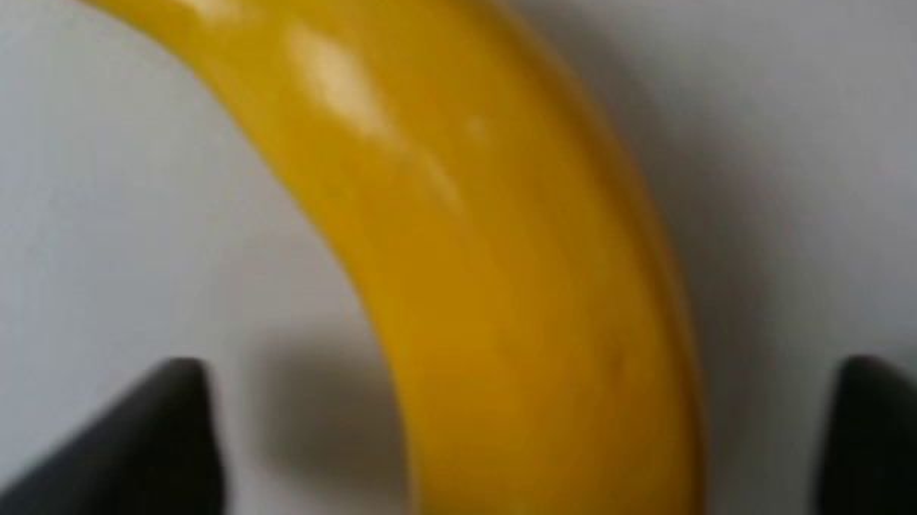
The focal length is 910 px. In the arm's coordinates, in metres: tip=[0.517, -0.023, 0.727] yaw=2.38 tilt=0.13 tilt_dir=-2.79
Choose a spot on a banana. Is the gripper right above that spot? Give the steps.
Banana: at (500, 243)
Spot straight below the gripper: (517, 392)
Error right in the picture ≈ -0.004 m
Error up in the picture ≈ 0.029 m
Picture right, in the arm's axes = (cos(yaw), sin(yaw)) = (cos(2.38), sin(2.38)) = (-0.724, 0.690)
Picture up, in the arm's axes = (-sin(yaw), cos(yaw)) = (-0.690, -0.724)
Move = error right × picture right + error up × picture up = -0.004 × (-0.724, 0.690) + 0.029 × (-0.690, -0.724) = (-0.017, -0.024) m
Goal = tip + move = (0.517, -0.023) + (-0.017, -0.024) = (0.500, -0.047) m
Distance to move = √((-0.017)² + (-0.024)²) = 0.029 m
Lined up (within 0.02 m)? 0.029 ≥ 0.02, so no
